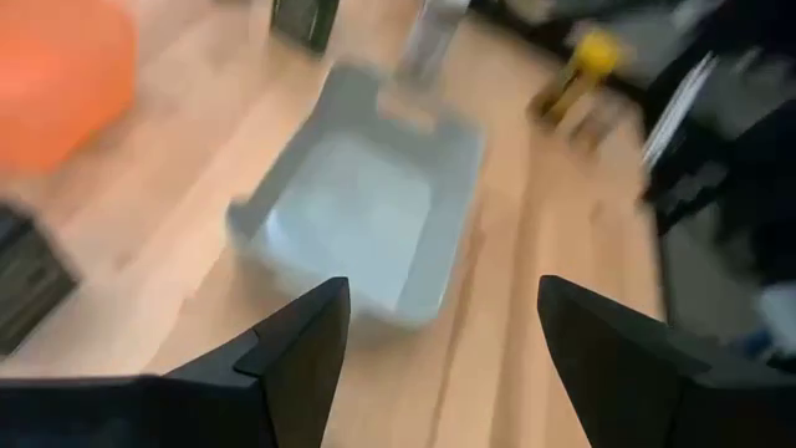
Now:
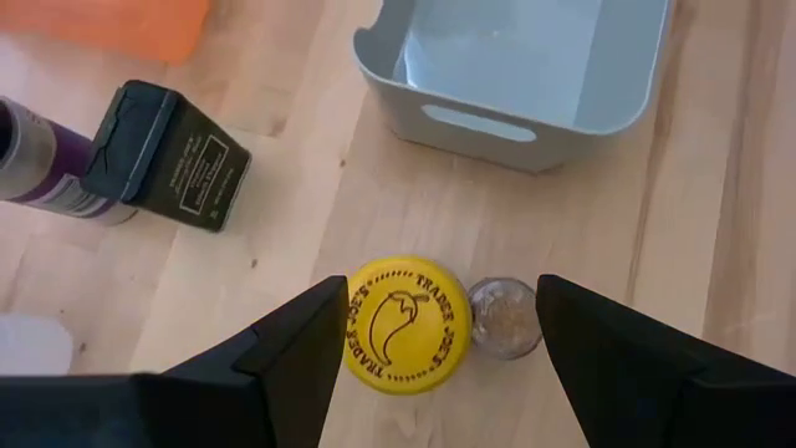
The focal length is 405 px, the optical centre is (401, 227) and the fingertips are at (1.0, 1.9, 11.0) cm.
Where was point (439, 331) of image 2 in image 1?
out of view
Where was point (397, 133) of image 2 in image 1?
[242, 294]
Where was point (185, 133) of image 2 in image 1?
[18, 252]
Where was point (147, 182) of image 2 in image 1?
out of view
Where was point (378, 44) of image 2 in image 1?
[246, 216]
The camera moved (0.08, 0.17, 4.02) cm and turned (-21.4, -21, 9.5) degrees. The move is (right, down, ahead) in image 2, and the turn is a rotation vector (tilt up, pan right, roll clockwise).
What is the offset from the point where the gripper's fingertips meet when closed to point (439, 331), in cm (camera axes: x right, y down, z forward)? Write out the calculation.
Same point in image 1: out of view, so can't triangulate
Depth: about 13.5 cm
Right of the camera = (x - centre x) * depth / focal length = (439 - 401) * 13.5 / 405 = 1.3 cm
Down from the camera = (y - centre y) * depth / focal length = (331 - 227) * 13.5 / 405 = 3.5 cm
Offset = (right, down, depth) - fingertips = (1.3, 3.5, 13.5) - (1.0, 1.9, 11.0) = (0.3, 1.6, 2.5) cm
If I closed now, would that point be between the fingertips? no
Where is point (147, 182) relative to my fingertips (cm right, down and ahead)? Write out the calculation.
Same point in image 1: out of view, so can't triangulate
Depth: about 18.0 cm
Right of the camera = (x - centre x) * depth / focal length = (147 - 401) * 18.0 / 405 = -11.3 cm
Down from the camera = (y - centre y) * depth / focal length = (182 - 227) * 18.0 / 405 = -2.0 cm
Offset = (right, down, depth) - fingertips = (-11.3, -2.0, 18.0) - (1.0, 1.9, 11.0) = (-12.3, -3.9, 7.0) cm
If I closed now, would that point be between the fingertips? no
